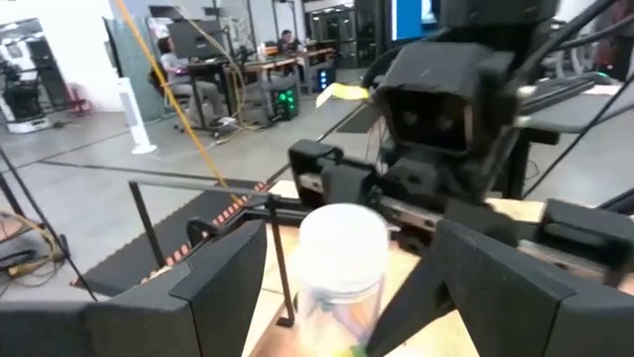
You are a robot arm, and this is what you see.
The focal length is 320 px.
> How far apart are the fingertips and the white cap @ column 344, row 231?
About 0.4 centimetres.
